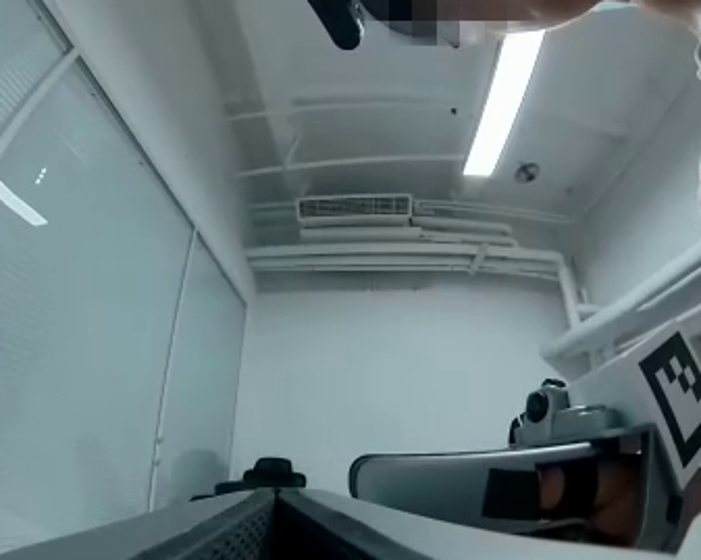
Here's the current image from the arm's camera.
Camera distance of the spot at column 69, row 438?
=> Around 63.9cm.
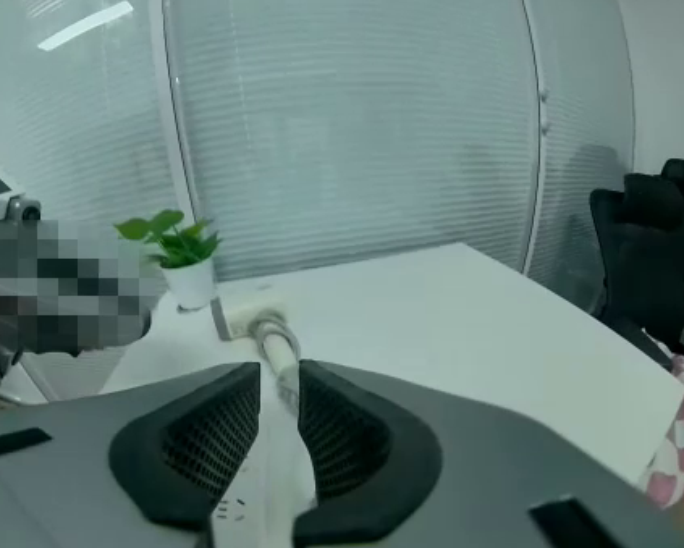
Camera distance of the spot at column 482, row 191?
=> Around 70.2cm.
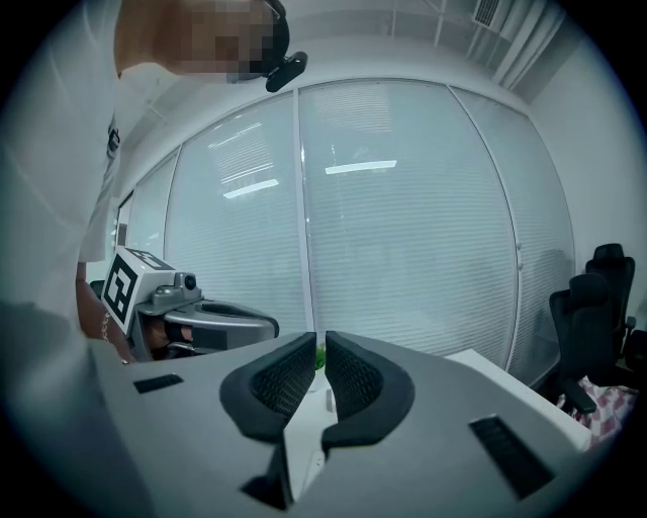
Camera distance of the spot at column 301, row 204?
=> Around 65.6cm.
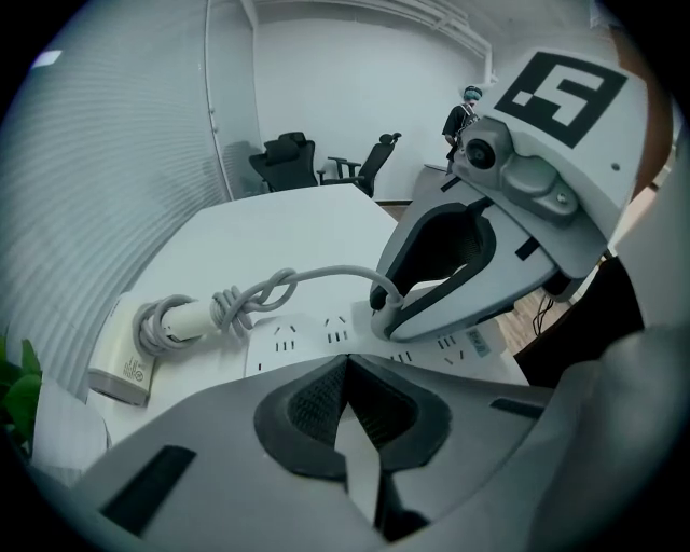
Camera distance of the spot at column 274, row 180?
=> Around 97.8cm.
